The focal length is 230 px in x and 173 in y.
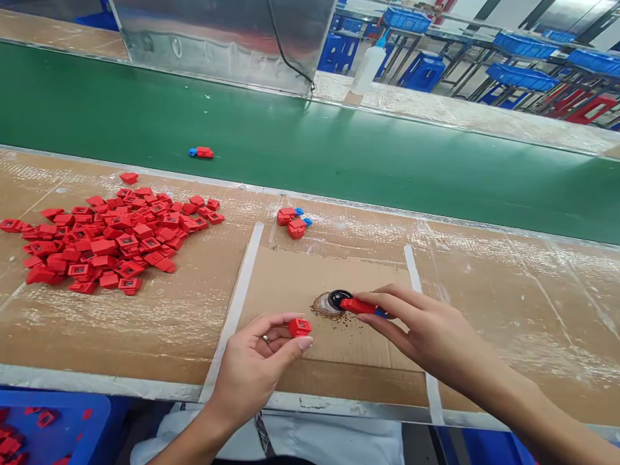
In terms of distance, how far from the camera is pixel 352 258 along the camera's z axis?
0.392 metres

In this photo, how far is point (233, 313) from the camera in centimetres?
27.7

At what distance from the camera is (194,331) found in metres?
0.251

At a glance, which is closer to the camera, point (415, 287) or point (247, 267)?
point (247, 267)

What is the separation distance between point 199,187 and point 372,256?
356 mm

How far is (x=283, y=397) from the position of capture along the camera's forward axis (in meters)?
0.239

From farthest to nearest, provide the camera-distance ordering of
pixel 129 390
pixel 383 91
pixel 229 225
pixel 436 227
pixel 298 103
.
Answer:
pixel 383 91
pixel 298 103
pixel 436 227
pixel 229 225
pixel 129 390

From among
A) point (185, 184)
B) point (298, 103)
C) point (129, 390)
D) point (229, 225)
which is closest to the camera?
point (129, 390)

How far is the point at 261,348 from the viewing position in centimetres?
23.9

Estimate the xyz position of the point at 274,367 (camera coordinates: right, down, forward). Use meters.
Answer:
(-0.033, 0.170, 0.204)

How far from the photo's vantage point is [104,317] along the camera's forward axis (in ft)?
0.762

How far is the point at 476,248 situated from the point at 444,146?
0.521 metres

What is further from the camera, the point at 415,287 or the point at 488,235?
the point at 488,235

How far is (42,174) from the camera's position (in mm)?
337

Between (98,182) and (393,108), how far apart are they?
1023 mm

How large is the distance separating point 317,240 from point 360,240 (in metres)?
0.082

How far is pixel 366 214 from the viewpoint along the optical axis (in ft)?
1.586

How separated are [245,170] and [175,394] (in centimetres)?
48.8

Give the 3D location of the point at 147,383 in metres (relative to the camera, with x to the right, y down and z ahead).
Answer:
(-0.173, 0.215, 0.207)

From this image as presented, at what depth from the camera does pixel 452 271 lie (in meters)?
0.442

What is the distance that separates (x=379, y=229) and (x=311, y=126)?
0.514 metres

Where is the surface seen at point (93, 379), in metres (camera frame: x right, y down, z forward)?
(-0.226, 0.206, 0.196)

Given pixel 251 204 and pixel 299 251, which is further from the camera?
pixel 251 204
